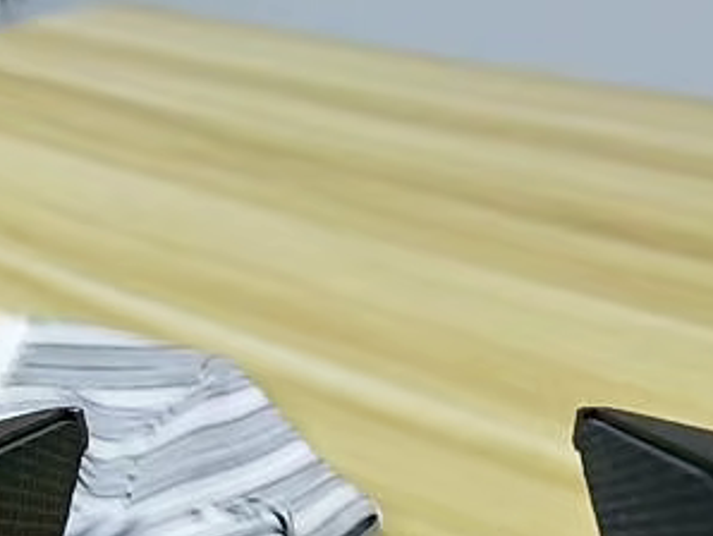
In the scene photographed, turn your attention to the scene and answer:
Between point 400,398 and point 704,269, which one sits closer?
point 400,398

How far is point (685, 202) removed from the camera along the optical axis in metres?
0.50

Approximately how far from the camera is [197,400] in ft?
0.95

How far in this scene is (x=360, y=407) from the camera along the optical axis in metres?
0.31

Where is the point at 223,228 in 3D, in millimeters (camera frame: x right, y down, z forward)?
(-81, -23, 449)

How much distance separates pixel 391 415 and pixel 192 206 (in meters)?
0.23

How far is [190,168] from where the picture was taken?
52.5 centimetres

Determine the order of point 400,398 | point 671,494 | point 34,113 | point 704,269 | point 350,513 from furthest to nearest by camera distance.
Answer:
point 34,113, point 704,269, point 400,398, point 350,513, point 671,494

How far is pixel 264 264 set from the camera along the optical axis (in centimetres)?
41.4

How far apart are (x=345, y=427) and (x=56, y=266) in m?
0.20

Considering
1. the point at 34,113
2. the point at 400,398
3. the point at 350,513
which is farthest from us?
the point at 34,113

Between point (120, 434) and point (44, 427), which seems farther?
point (120, 434)

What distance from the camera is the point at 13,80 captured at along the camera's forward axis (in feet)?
2.22

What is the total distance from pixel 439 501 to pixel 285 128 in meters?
0.39

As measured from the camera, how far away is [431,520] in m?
0.26

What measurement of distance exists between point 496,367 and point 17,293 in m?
0.25

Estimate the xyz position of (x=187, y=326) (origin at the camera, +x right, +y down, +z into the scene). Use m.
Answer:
(-0.084, 0.029, 0.359)

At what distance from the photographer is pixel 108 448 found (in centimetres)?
27.3

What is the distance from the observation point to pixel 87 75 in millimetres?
696

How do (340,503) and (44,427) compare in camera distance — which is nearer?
(44,427)

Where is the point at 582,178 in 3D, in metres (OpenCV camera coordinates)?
(0.158, -0.061, 0.528)

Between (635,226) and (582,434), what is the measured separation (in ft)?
1.30

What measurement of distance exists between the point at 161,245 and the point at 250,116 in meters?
0.22
